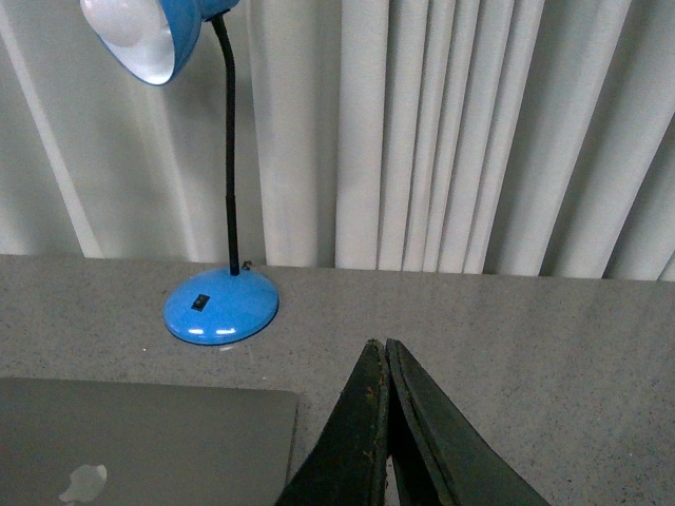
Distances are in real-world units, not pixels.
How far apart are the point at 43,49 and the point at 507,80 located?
52.2 cm

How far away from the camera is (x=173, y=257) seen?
0.648 m

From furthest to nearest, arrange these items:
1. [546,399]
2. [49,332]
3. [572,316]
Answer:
[572,316] > [49,332] > [546,399]

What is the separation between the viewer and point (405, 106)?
0.475 metres

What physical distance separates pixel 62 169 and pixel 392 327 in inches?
18.62

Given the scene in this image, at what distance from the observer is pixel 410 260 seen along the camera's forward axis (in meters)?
0.606

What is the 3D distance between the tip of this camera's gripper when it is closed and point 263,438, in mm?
310

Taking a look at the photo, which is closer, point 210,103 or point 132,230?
point 210,103

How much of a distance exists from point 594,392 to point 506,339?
0.101 meters

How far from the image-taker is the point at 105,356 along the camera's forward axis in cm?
45.8

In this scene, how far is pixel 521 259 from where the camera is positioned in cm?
60.4

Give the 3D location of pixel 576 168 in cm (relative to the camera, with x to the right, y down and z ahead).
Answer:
(32.2, -12.2, 56.3)

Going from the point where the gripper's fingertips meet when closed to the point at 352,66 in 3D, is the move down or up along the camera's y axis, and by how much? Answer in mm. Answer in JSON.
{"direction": "up", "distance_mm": 233}

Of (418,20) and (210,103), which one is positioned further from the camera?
(210,103)

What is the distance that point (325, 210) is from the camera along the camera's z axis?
60.1 centimetres

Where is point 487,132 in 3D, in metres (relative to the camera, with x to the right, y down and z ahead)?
(0.174, -0.147, 0.487)

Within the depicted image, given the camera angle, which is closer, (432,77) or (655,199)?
(432,77)

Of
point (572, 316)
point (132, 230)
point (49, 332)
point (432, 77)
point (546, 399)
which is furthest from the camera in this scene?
point (132, 230)

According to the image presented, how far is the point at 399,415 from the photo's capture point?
82mm

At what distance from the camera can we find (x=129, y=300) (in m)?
0.544

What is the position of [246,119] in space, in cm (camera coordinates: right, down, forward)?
(-11.5, -17.4, 52.4)

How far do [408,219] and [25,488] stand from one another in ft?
1.569

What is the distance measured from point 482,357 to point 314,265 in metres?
0.280

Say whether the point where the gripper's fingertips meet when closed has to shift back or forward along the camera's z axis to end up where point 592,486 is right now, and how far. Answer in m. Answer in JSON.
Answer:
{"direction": "forward", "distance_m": 0.242}

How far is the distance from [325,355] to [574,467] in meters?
0.253

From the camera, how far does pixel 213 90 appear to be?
50.3 cm

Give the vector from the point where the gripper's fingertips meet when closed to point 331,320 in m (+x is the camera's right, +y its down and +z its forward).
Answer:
(-0.016, 0.055, 0.416)
